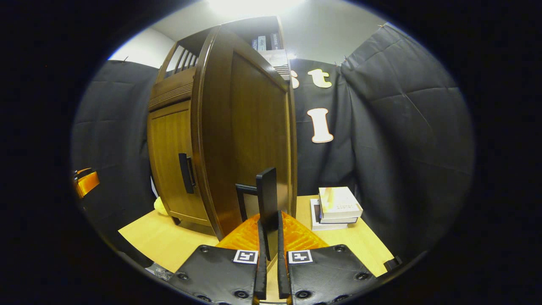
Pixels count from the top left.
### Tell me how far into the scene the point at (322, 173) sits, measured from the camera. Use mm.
The point at (322, 173) sits about 1070 millimetres away.

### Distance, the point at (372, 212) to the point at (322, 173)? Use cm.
approx 55.7 centimetres

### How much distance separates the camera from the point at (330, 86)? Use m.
Somewhere near 1.020 metres.

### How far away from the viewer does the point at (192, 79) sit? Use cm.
It's about 33.2 centimetres away.

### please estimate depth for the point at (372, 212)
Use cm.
About 66.7 centimetres from the camera.

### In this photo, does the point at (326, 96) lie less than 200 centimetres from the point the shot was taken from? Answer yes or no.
yes

